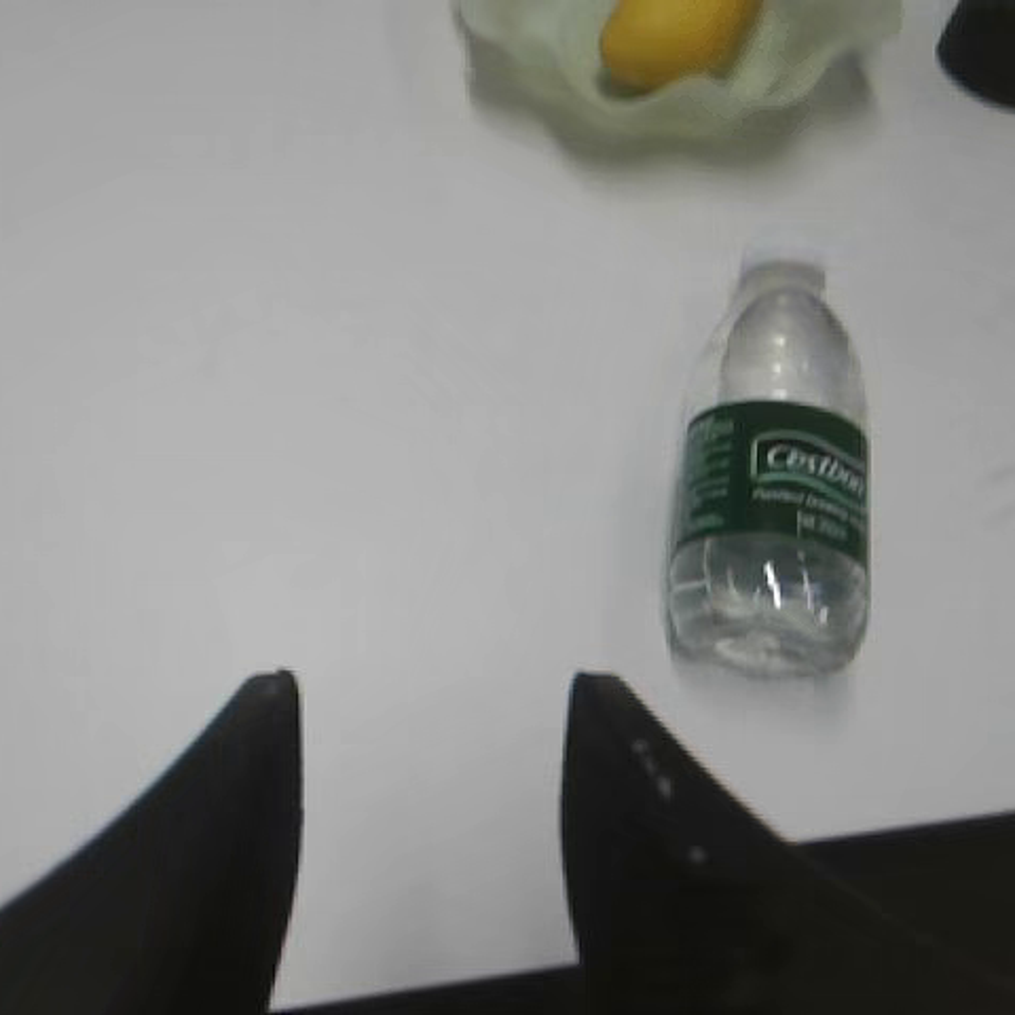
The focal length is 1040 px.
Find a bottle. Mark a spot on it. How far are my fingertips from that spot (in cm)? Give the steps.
Where the fingertips would meet: pixel (431, 776), depth ≈ 12.0 cm
Bottle: pixel (768, 576), depth ≈ 31.1 cm
Forward = object depth − fingertip depth = 31.1 − 12.0 = 19.1 cm
Right of the fingertips ≈ 10.5 cm
Down from the fingertips ≈ -0.3 cm
Distance = √(forward² + right² + down²) = √(19.1² + 10.5² + (-0.3)²) = 21.8 cm
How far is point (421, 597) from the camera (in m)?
0.36
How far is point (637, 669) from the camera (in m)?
0.35
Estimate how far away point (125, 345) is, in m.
0.42
